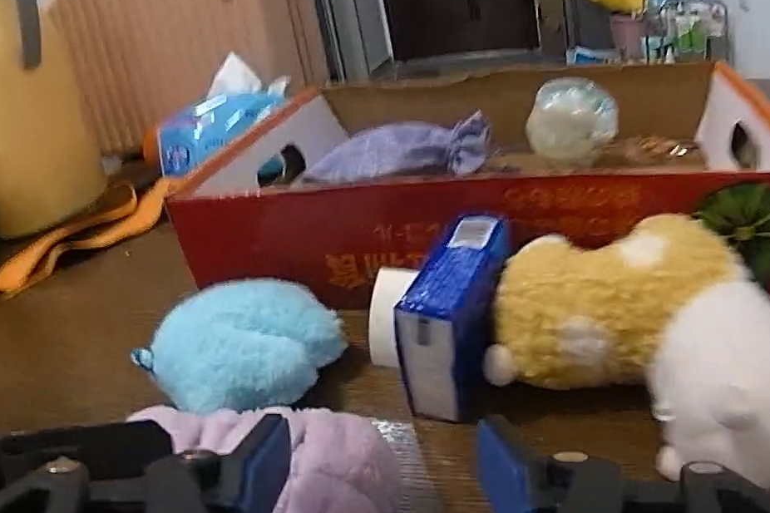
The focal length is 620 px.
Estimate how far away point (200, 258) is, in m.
0.330
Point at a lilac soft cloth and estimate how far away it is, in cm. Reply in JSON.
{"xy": [339, 498], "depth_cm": 16.5}
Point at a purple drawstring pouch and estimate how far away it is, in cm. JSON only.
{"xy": [404, 149], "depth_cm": 41.1}
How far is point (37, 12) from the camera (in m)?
0.454
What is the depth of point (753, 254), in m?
0.243
